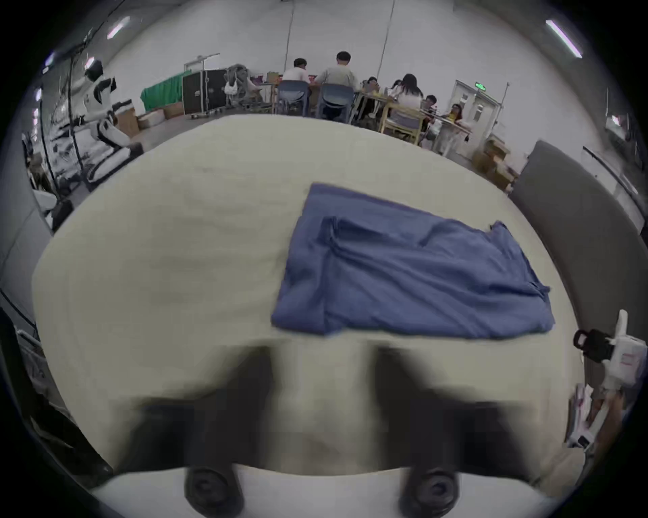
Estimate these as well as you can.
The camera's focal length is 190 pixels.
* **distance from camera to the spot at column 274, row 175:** 15.9 inches
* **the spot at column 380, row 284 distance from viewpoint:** 10.0 inches
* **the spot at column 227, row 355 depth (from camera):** 6.6 inches
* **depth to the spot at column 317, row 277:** 9.3 inches
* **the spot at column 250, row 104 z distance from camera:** 108.2 inches
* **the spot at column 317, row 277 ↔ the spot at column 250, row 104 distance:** 165.9 inches
